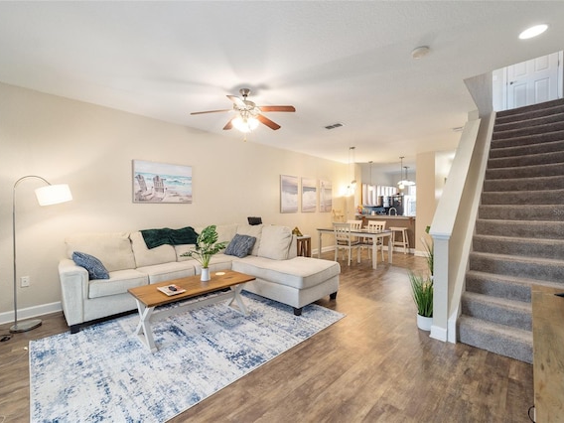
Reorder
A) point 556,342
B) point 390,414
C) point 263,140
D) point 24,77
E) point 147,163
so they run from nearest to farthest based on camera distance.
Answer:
point 556,342 → point 390,414 → point 24,77 → point 147,163 → point 263,140

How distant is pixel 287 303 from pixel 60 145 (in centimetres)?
341

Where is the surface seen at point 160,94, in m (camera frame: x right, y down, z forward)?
(-1.51, -1.44, 3.15)

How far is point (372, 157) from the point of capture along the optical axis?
7.33m

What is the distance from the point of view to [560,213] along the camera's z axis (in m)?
3.04

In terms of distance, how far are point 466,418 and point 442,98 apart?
135 inches

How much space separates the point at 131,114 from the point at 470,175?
473cm

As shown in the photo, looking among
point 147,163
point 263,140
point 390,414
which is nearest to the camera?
point 390,414

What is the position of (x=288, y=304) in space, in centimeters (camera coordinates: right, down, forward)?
(7, 111, 311)

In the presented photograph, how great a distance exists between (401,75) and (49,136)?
4.14m

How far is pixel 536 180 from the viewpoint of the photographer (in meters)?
3.47

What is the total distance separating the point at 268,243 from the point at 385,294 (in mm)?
1835

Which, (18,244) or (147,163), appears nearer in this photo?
(18,244)

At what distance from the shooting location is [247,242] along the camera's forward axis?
411 centimetres

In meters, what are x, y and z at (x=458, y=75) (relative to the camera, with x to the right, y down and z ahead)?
(1.88, -1.45, 2.88)

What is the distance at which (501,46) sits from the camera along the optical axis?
2.40 m

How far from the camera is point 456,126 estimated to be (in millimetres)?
4620

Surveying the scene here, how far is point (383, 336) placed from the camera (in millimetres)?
2591

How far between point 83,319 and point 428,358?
3267 mm

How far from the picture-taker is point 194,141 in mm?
4471

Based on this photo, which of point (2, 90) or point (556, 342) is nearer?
point (556, 342)

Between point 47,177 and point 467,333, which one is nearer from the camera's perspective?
point 467,333

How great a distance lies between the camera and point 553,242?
2.75 meters
